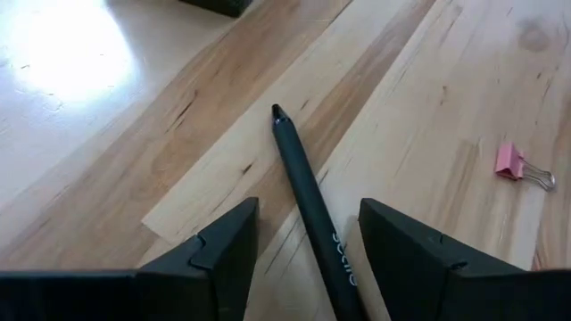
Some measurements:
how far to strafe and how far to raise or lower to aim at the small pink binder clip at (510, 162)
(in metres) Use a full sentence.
In the plane normal to the approach direction, the tool must move to align with the small pink binder clip at (510, 162) by 0.092 m to the right and 0.010 m up.
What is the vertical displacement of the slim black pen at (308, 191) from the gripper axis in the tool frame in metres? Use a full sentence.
In the end effector frame, the vertical misalignment between the approach axis and the slim black pen at (308, 191) is 0.007 m up.
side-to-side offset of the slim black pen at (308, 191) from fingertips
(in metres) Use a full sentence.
The off-center distance of the slim black pen at (308, 191) from the gripper centerline is 0.002 m to the left.
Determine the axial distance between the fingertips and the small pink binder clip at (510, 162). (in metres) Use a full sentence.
Along the gripper's pointing direction, the small pink binder clip at (510, 162) lies ahead of the fingertips by 0.027 m.
